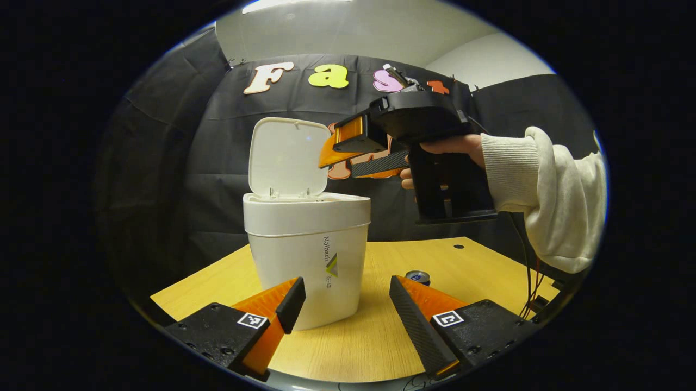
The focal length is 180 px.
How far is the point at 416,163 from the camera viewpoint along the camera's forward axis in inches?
6.01

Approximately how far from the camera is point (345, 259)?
0.25m

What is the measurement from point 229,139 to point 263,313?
95.6cm

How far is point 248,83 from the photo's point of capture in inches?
26.82

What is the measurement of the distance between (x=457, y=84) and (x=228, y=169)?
61.77 inches

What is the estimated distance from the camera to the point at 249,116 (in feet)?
2.33

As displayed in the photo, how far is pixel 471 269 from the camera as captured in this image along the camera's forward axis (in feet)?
1.47

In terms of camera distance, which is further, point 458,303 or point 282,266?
point 282,266

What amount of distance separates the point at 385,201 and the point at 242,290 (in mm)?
741

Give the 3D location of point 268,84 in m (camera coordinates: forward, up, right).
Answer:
(0.701, 0.723, -0.447)

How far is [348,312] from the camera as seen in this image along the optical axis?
0.28m

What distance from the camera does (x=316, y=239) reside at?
21.2 centimetres

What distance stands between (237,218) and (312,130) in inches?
27.74

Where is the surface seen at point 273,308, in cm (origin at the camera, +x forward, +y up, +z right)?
(8.2, -8.3, -4.9)

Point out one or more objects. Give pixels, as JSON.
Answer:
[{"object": "cream ribbed-cuff sleeve", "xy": [549, 190]}]

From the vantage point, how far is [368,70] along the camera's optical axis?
2.486 ft

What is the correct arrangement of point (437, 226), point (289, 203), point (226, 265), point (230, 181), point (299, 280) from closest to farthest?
point (299, 280)
point (289, 203)
point (226, 265)
point (230, 181)
point (437, 226)

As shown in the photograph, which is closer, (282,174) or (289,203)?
(289,203)
